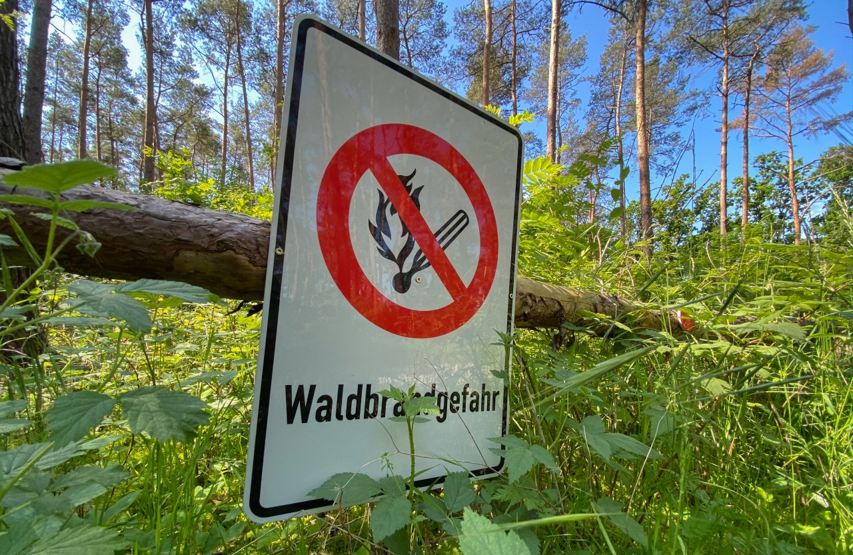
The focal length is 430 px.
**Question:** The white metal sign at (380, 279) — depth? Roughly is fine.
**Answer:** 22 in

